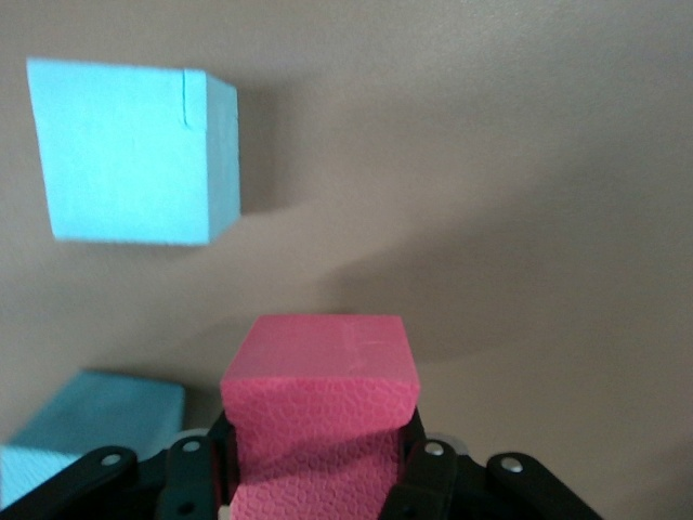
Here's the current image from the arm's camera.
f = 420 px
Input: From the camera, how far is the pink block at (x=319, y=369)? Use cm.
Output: 12.9 centimeters
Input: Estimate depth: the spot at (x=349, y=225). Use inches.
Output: 8.7 inches
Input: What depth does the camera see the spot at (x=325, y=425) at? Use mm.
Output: 128 millimeters
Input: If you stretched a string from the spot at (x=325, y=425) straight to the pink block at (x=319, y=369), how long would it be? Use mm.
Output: 17 millimeters
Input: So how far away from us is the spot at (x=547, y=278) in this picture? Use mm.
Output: 236 millimeters
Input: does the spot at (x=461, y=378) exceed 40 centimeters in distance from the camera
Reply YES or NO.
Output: NO
